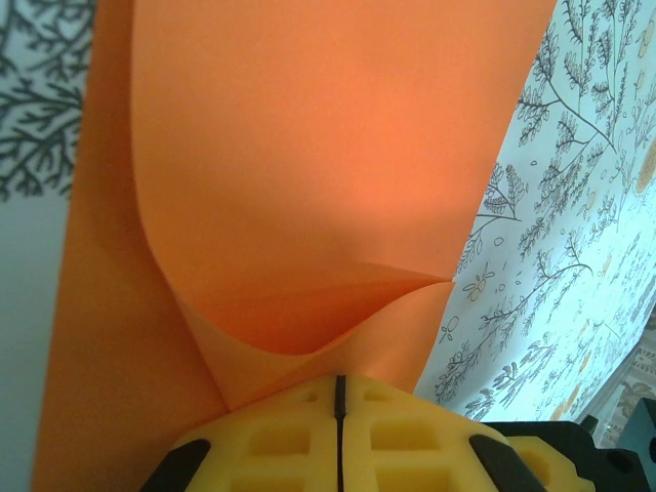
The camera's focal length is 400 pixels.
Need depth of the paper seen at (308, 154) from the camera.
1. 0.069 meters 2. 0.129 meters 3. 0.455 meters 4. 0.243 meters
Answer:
1
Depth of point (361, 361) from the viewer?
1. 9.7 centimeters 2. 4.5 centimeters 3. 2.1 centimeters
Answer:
1
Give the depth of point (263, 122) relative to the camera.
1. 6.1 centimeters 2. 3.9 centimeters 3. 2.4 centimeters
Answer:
1
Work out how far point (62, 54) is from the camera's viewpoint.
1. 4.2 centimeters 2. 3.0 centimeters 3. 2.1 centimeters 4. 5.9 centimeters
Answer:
1
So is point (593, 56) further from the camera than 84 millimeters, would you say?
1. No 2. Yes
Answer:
2
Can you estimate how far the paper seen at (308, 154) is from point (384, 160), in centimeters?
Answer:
2.0 centimeters
